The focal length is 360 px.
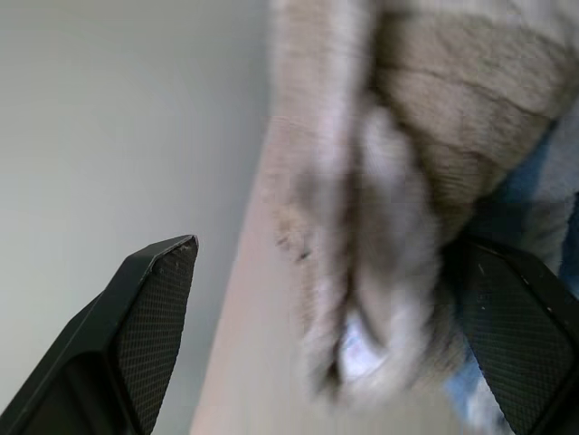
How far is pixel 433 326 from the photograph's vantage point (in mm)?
84

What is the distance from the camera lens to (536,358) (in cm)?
6.5

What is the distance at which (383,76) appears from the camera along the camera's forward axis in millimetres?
78

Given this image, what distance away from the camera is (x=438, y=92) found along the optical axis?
73 millimetres

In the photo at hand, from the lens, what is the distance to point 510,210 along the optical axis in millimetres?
87

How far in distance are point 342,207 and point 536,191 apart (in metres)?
0.047

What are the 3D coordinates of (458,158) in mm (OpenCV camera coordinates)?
(35, -12, 74)

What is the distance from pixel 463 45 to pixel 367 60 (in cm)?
1.9

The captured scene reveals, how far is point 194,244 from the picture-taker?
0.357 ft

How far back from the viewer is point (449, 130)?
0.073 meters

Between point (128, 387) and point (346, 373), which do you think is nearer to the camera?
point (128, 387)

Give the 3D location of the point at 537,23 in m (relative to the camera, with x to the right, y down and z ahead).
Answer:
(0.049, -0.038, 0.069)

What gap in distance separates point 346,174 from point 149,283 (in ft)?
0.156

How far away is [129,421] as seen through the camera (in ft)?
0.221

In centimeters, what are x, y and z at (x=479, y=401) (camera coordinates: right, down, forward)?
(5.2, 4.9, 9.5)

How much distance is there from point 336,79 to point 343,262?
0.141ft

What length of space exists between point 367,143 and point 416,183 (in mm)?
14

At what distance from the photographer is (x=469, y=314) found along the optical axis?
0.085 metres

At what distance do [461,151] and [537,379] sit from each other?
45 millimetres
